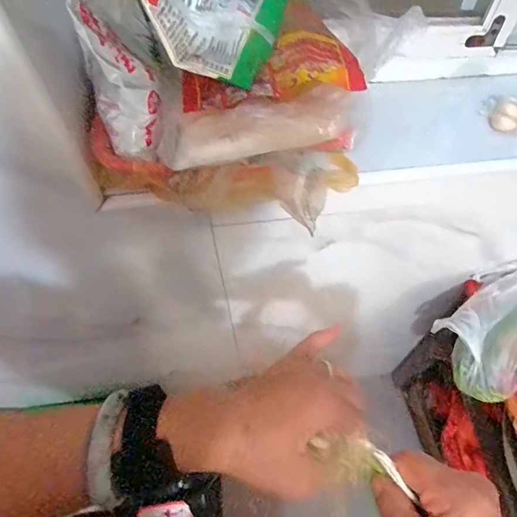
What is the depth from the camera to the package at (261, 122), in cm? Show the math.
Edge pixels: (160, 147), (356, 106)
True size parallel to the image plane ≈ 17.2 cm
Size in pixels = sqrt((356 - 160)^2 + (147 - 106)^2) = 200 px
Focal length ≈ 420 px
Distance = focal length * true size / size in pixels = 420 * 17.2 / 200 = 36.1 cm
